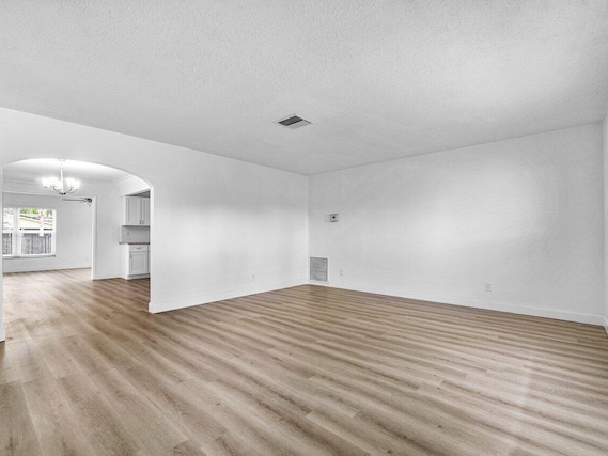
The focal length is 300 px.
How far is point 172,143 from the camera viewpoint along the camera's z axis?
4806 millimetres

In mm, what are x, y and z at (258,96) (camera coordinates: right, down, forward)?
(-480, -1362, 3136)

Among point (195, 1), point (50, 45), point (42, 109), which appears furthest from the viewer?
point (42, 109)

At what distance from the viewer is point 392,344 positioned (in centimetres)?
331

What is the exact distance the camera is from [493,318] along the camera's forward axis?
14.2 feet

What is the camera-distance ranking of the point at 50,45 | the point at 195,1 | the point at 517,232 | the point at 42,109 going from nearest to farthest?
the point at 195,1 → the point at 50,45 → the point at 42,109 → the point at 517,232

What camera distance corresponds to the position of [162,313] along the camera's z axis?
4.61 metres

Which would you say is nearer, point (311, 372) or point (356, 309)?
point (311, 372)

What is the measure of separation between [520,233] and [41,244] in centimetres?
1290

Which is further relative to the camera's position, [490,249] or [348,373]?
[490,249]

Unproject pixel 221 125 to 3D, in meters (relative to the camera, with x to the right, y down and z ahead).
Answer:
(-1.09, -1.35, 3.98)

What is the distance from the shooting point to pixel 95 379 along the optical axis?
8.11 ft

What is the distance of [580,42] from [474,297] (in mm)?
3773

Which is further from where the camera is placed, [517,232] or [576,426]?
[517,232]

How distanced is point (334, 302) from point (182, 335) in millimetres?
2653

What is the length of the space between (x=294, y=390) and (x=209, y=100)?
293 cm

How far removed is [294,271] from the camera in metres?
7.11

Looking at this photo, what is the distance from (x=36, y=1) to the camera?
71.5 inches

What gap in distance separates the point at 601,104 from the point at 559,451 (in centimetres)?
366

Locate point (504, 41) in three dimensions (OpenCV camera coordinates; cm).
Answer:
(147, -137, 226)

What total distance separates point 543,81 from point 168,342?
4628 mm

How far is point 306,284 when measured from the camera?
23.8ft

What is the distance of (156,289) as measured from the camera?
4703mm
